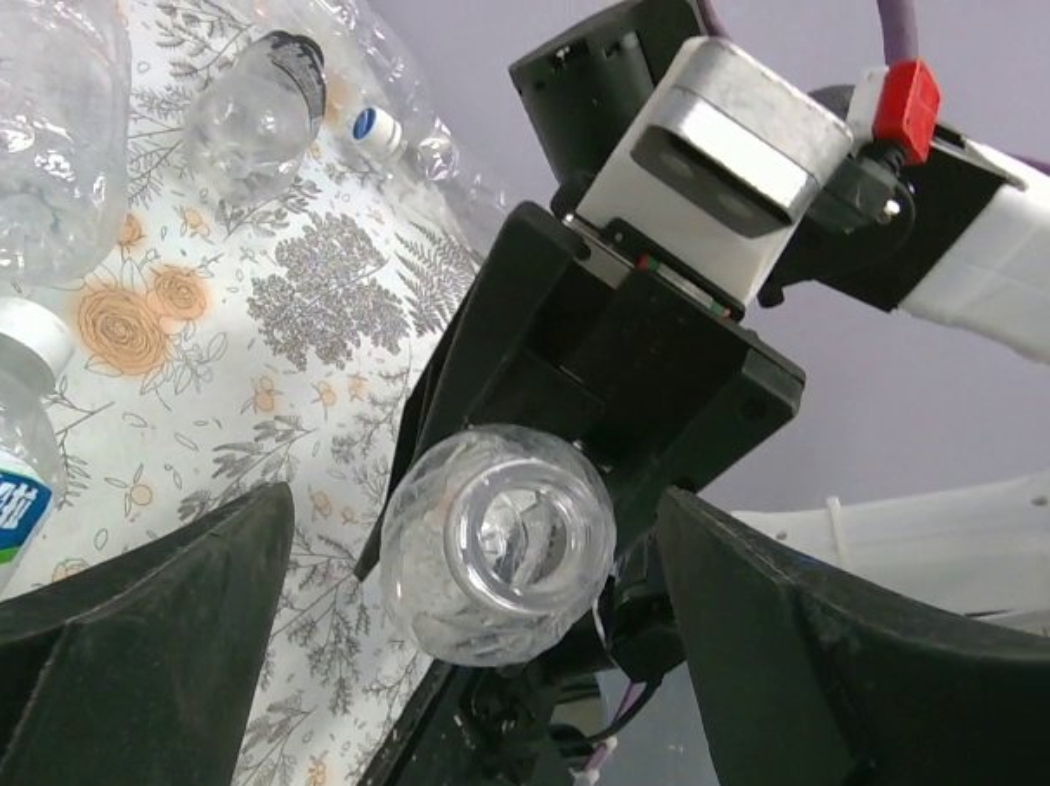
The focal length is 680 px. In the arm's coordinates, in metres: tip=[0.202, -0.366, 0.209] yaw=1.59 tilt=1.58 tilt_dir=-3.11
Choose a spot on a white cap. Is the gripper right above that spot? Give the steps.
White cap: at (16, 333)
Going straight down, the gripper lands at: (475, 503)
Offset right in the image ≈ -0.074 m
Offset up in the image ≈ 0.078 m
Image right, in the arm's axes = (cos(yaw), sin(yaw)) = (cos(1.59), sin(1.59)) = (-0.019, 1.000)
Image up, in the arm's axes = (-sin(yaw), cos(yaw)) = (-1.000, -0.019)
Move = offset right · image right + offset up · image up = -0.074 · (-0.019, 1.000) + 0.078 · (-1.000, -0.019) = (-0.077, -0.075) m
Target = tip + move = (0.202, -0.366) + (-0.077, -0.075) = (0.125, -0.441) m
Length of the move = √((-0.077)² + (-0.075)²) = 0.107 m
Lined up (within 0.02 m)? 0.107 ≥ 0.02, so no
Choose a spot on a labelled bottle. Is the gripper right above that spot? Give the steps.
Labelled bottle: at (250, 128)
Going straight down, the gripper lands at: (475, 503)
Offset right in the image ≈ -0.039 m
Offset up in the image ≈ 0.257 m
Image right, in the arm's axes = (cos(yaw), sin(yaw)) = (cos(1.59), sin(1.59)) = (-0.019, 1.000)
Image up, in the arm's axes = (-sin(yaw), cos(yaw)) = (-1.000, -0.019)
Move = offset right · image right + offset up · image up = -0.039 · (-0.019, 1.000) + 0.257 · (-1.000, -0.019) = (-0.256, -0.044) m
Target = tip + move = (0.202, -0.366) + (-0.256, -0.044) = (-0.054, -0.410) m
Length of the move = √((-0.256)² + (-0.044)²) = 0.260 m
Lined up (within 0.02 m)? 0.260 ≥ 0.02, so no
